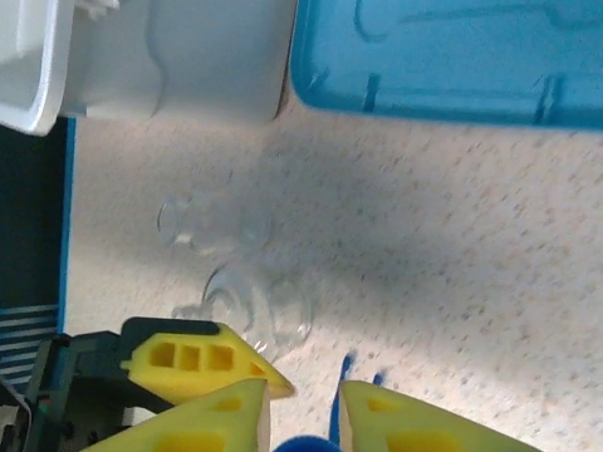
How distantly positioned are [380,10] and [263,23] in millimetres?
82

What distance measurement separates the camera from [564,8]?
0.729 feet

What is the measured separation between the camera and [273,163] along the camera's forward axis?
14.89 inches

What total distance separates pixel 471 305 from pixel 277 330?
142 mm

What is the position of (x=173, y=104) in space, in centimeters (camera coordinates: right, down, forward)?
(-7.9, -7.5, 30.5)

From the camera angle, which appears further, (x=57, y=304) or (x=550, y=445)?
(x=57, y=304)

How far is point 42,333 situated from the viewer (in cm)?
75.9

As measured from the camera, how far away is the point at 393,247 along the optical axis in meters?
0.295

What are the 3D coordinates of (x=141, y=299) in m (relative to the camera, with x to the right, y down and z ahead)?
(-0.175, 0.080, 0.536)

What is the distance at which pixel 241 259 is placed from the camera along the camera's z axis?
1.326 feet

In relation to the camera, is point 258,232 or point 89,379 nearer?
point 89,379

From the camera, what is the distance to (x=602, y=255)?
0.703 ft

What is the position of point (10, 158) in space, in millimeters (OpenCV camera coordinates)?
(-423, -98, 706)

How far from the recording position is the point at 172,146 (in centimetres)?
49.2

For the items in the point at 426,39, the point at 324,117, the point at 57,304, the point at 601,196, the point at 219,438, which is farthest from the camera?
the point at 57,304

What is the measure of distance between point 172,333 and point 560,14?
222 millimetres

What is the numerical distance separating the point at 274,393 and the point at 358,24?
0.761 feet

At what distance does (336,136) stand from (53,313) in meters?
0.634

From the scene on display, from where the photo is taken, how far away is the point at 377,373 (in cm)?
29.8

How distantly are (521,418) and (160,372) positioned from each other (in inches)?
6.82

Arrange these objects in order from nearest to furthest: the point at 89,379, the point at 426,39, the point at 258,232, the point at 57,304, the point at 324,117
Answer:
the point at 89,379 < the point at 426,39 < the point at 324,117 < the point at 258,232 < the point at 57,304

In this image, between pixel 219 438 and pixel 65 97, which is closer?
pixel 219 438

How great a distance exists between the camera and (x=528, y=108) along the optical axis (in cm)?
23.2
